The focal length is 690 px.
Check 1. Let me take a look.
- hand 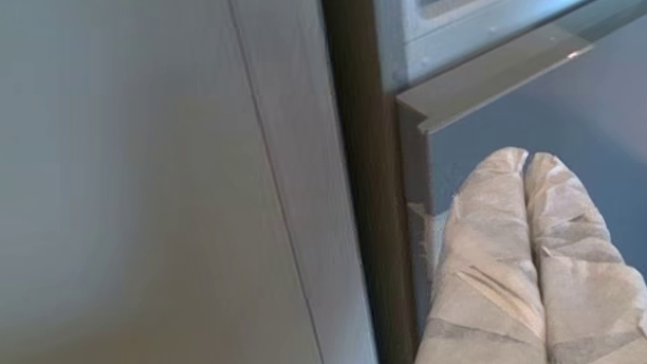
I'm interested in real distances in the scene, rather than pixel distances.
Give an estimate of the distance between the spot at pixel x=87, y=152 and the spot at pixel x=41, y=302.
0.127 m.
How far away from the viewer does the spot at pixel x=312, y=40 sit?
0.576 m.
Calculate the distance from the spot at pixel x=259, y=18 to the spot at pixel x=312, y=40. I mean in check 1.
0.055 m.
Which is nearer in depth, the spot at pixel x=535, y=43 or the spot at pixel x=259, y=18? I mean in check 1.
The spot at pixel x=259, y=18.
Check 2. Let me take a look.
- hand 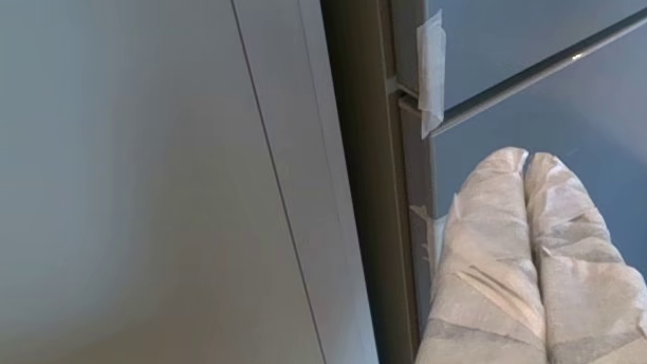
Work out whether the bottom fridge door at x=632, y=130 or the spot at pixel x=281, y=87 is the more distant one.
The bottom fridge door at x=632, y=130.
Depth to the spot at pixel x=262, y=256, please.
0.667 m.
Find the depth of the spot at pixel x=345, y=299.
0.777 m.
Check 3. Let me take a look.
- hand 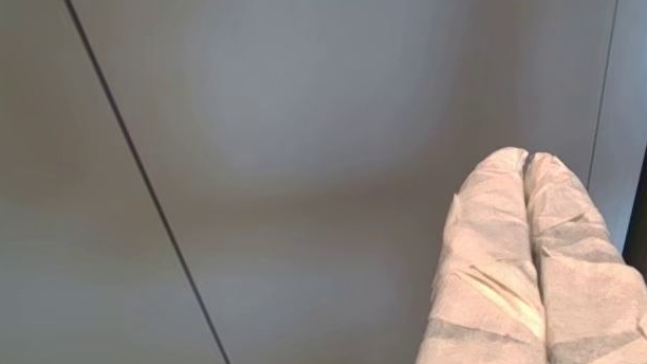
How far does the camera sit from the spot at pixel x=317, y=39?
0.621 m.
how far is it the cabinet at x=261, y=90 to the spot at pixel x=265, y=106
0.018 m.
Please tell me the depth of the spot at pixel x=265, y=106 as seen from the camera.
0.660 m.
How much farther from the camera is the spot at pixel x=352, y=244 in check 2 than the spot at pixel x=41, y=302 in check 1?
0.174 m.
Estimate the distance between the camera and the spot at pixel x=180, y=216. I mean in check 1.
0.593 m.
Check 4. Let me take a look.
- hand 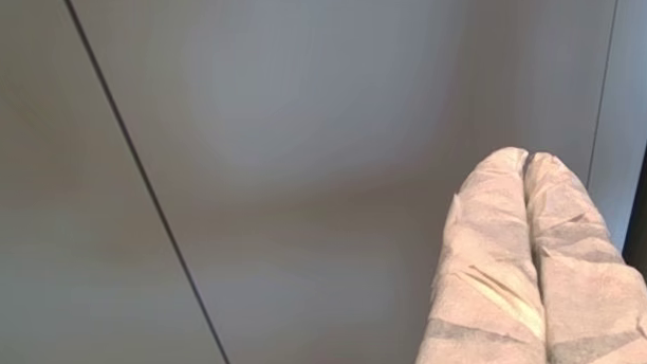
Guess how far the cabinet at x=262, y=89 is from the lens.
0.648 m.
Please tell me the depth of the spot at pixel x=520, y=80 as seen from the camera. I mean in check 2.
0.617 m.
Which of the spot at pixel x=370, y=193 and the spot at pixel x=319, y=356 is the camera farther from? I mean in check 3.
The spot at pixel x=319, y=356.
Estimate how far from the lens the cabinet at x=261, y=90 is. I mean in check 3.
0.647 m.
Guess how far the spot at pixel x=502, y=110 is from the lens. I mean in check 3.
0.700 m.
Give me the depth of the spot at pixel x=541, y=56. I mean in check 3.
0.662 m.
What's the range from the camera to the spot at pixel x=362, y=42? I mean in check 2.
0.594 m.
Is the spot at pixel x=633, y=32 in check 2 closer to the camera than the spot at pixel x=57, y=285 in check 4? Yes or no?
Yes.
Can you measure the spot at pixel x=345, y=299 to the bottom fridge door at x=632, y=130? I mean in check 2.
0.391 m.
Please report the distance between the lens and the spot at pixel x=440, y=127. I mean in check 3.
0.704 m.
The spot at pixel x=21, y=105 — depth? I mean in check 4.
0.628 m.
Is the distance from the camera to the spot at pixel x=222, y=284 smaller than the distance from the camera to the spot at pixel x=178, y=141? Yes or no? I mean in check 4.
No.
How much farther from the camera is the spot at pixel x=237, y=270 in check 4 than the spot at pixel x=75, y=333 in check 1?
0.204 m.
